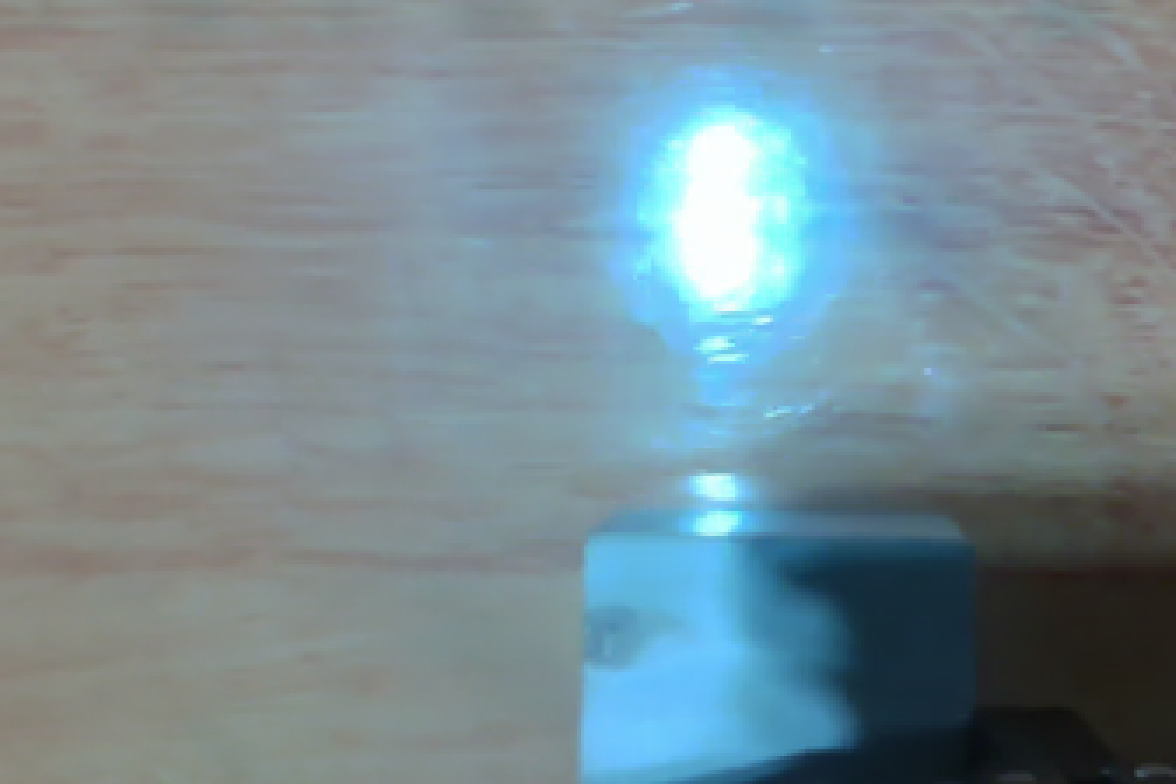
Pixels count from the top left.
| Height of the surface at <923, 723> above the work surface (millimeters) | 80 |
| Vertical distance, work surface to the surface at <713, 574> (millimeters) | 80 |
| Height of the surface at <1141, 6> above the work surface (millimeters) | 0 |
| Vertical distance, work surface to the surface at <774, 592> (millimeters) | 80 |
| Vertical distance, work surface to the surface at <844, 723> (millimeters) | 81 |
